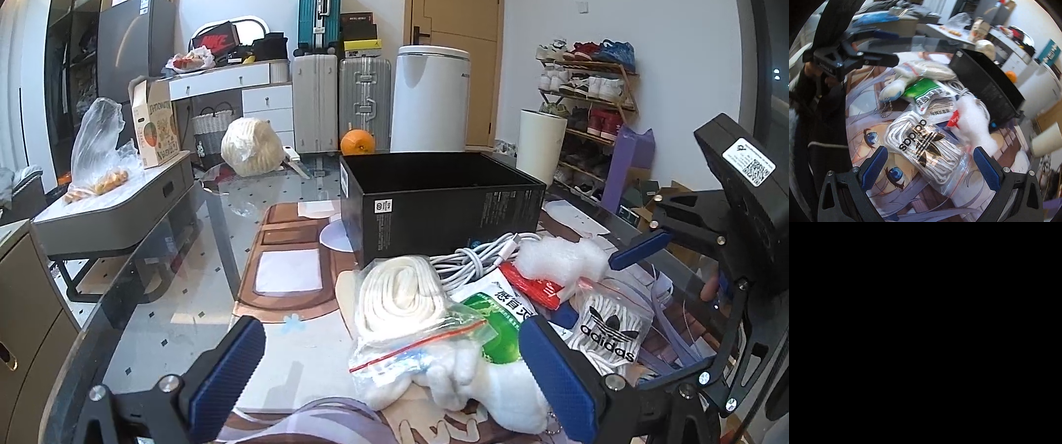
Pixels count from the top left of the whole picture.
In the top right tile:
<question>Work out how far the stuffing at pixel (973,123) is from the camera's viewpoint.</question>
<answer>Roughly 129 millimeters from the viewpoint.</answer>
<question>What's the camera depth reading for the plush at pixel (893,89)?</question>
<answer>Estimated at 131 millimeters.</answer>
<question>Pixel (919,190) and pixel (871,173): which is further from the camera?</question>
<answer>Pixel (919,190) is the more distant one.</answer>
<question>At what distance from the camera does pixel (1009,102) appear?</question>
<answer>Around 133 millimeters.</answer>
<question>I'm trying to tell which is farther from the camera, pixel (969,203) or pixel (932,36).</question>
<answer>Pixel (932,36), by depth.</answer>
<question>If you stretched a string from pixel (919,190) straight to pixel (972,37), how long would it be?</question>
<answer>It's about 1363 millimeters.</answer>
<question>Of pixel (948,196) and pixel (972,37), which is a longer way from the camera?</question>
<answer>Pixel (972,37).</answer>
<question>Distance between the stuffing at pixel (973,123) and the plush at pixel (893,89) please</question>
<answer>115 millimeters or so.</answer>
